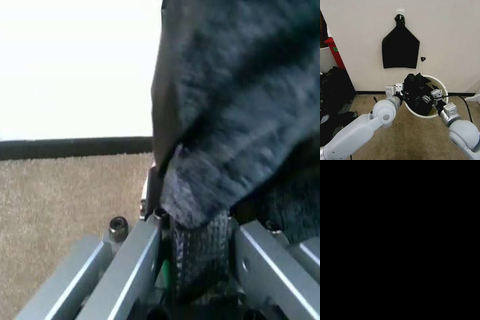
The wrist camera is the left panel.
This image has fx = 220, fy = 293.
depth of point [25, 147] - 54.8 centimetres.
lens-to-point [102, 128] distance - 58.9 centimetres.
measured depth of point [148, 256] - 7.9 centimetres.
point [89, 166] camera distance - 61.9 centimetres.
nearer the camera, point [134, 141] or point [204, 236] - Point [204, 236].
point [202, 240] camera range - 8.6 centimetres.
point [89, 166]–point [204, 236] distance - 57.7 centimetres.
